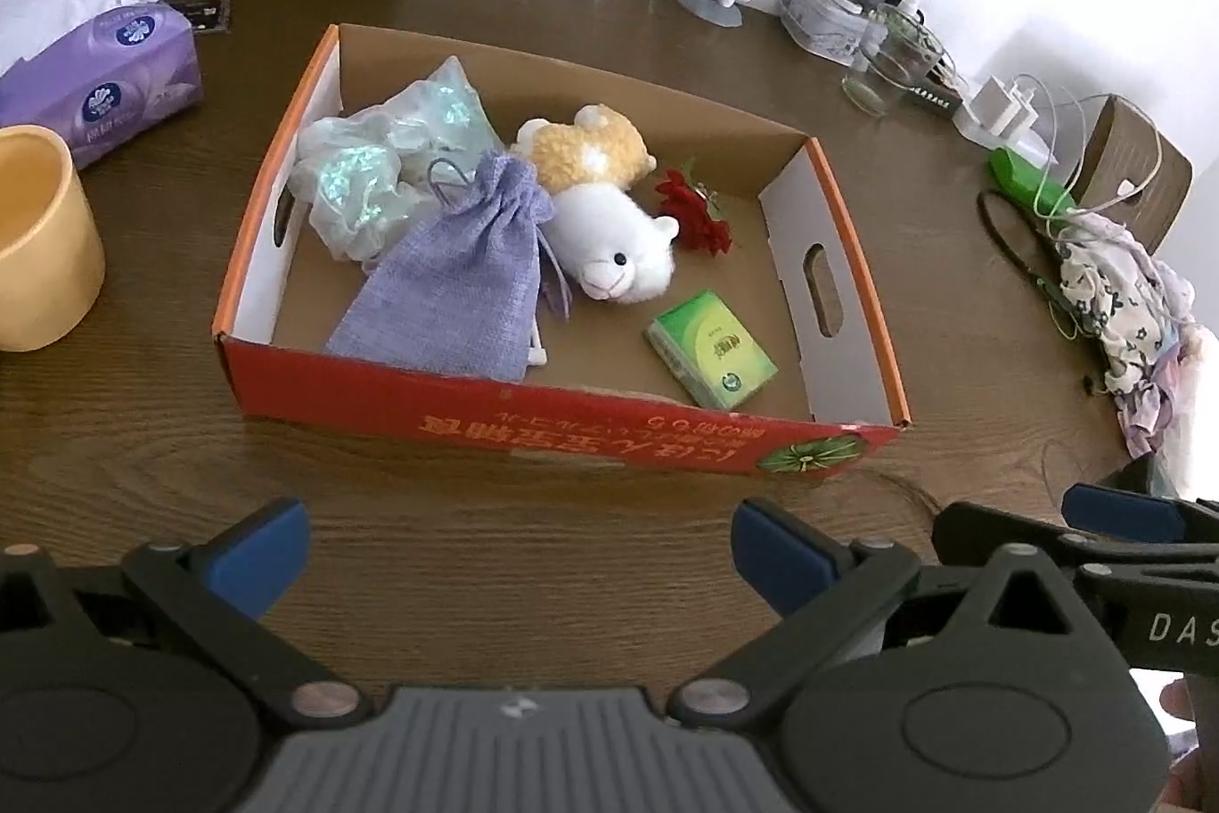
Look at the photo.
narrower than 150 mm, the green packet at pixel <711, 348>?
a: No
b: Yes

b

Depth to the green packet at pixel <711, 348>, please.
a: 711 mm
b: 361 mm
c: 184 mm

b

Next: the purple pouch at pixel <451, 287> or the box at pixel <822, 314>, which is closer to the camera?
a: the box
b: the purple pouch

b

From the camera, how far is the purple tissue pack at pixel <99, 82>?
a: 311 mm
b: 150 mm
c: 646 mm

a

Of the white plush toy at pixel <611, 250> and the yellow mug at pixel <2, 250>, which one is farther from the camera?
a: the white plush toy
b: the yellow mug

a

